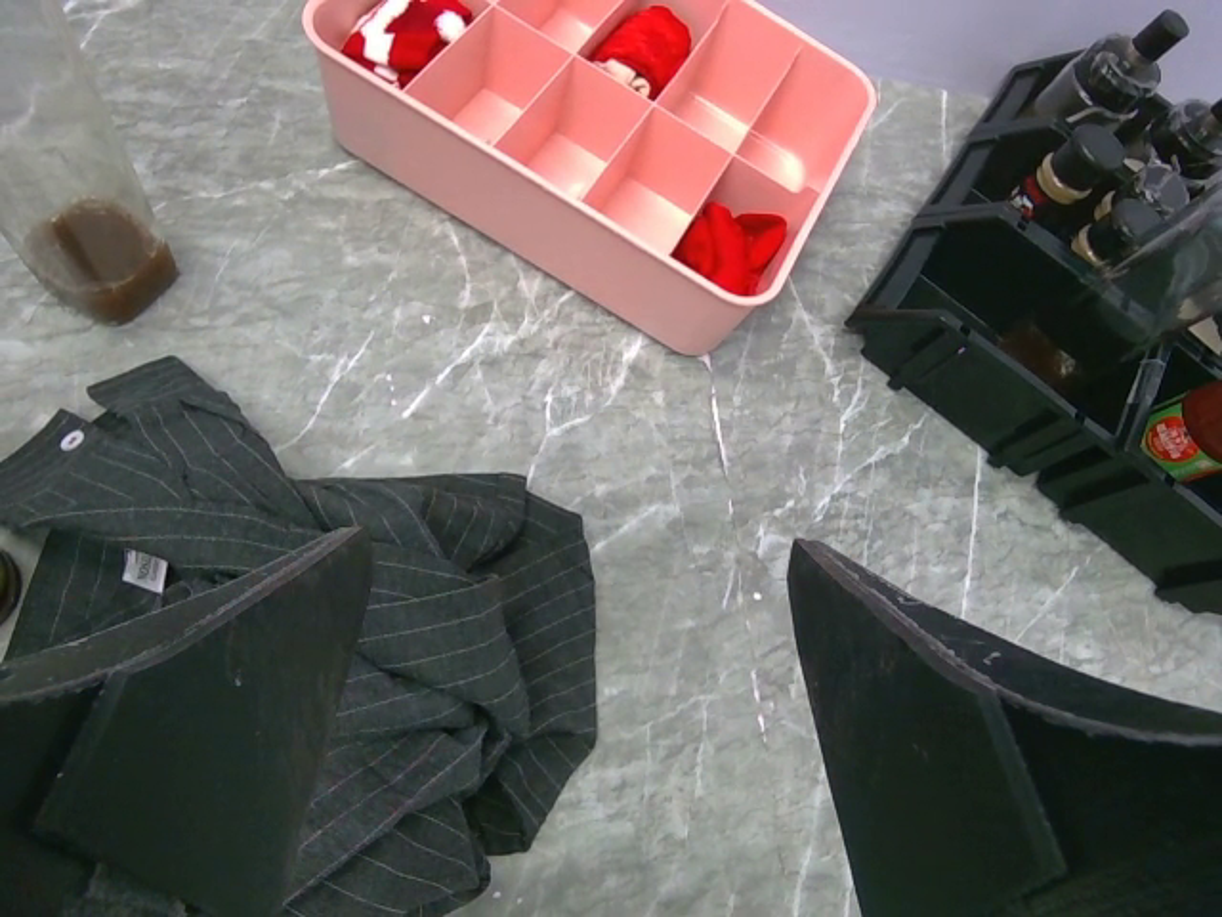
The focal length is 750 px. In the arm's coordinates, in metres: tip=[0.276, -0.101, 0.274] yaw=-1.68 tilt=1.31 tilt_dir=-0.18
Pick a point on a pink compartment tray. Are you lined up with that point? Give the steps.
Pink compartment tray: at (592, 142)
Going straight down, the gripper lands at: (477, 673)
Offset right in the image ≈ 0.054 m
Offset up in the image ≈ 0.366 m
Image right, in the arm's axes = (cos(yaw), sin(yaw)) = (cos(-1.68), sin(-1.68)) = (-0.109, -0.994)
Image up, in the arm's axes = (-sin(yaw), cos(yaw)) = (0.994, -0.109)
Move = offset right · image right + offset up · image up = 0.054 · (-0.109, -0.994) + 0.366 · (0.994, -0.109) = (0.358, -0.094) m
New position = tip + move = (0.276, -0.101) + (0.358, -0.094) = (0.634, -0.195) m
Distance to move = √(0.358² + (-0.094)²) = 0.370 m
Lined up (within 0.02 m)? 0.370 ≥ 0.02, so no
